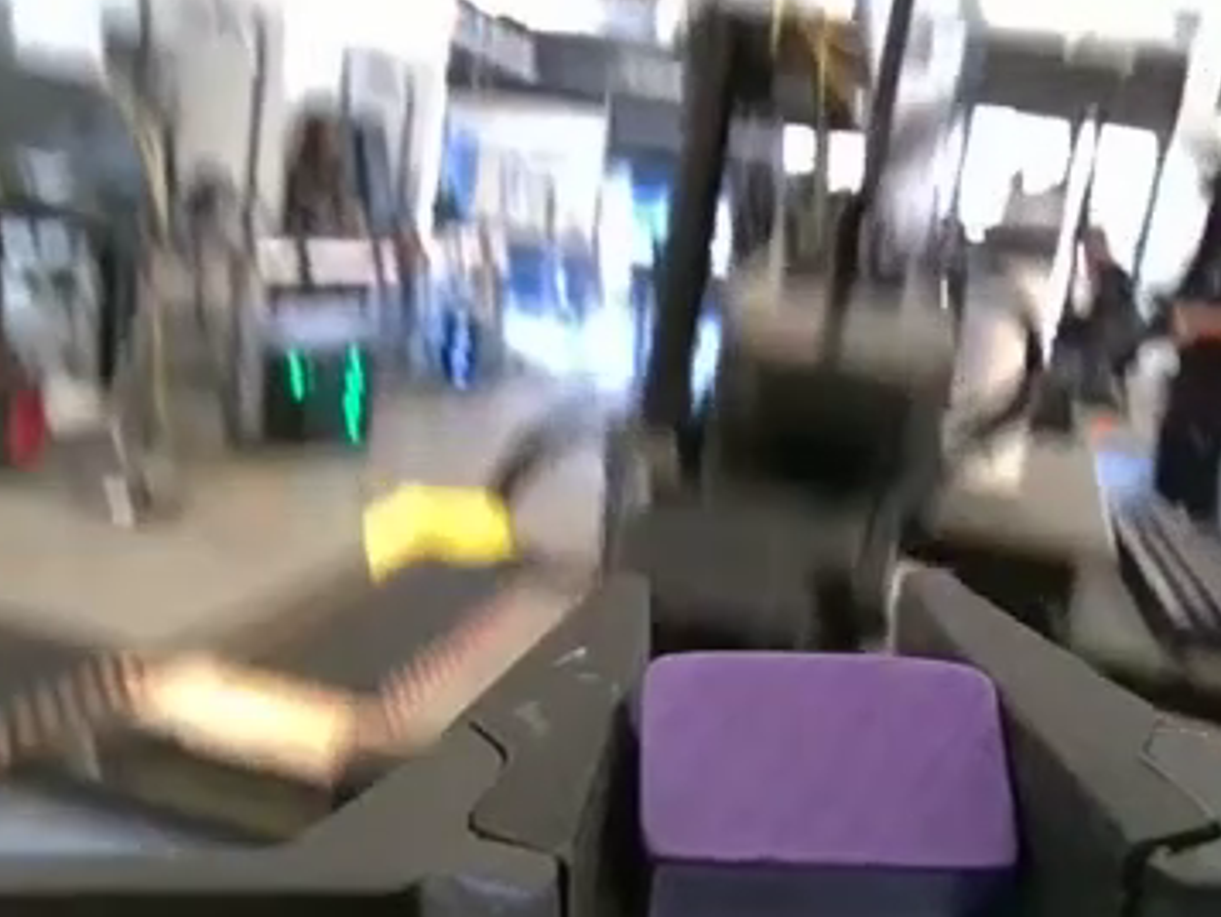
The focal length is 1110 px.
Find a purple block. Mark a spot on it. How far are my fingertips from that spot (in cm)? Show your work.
Where the fingertips would meet: pixel (771, 650), depth ~ 11.0 cm
Purple block: pixel (822, 764), depth ~ 7.4 cm
Ahead = object depth - fingertip depth = 7.4 - 11.0 = -3.6 cm
Right of the fingertips ~ 0.0 cm
Down from the fingertips ~ 0.1 cm
Straight-line distance = sqrt(ahead**2 + right**2 + down**2) = sqrt((-3.6)**2 + 0.0**2 + 0.1**2) = 3.6 cm
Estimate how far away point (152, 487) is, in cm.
370.4
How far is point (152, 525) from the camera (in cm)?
345.9
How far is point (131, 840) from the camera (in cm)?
54.5
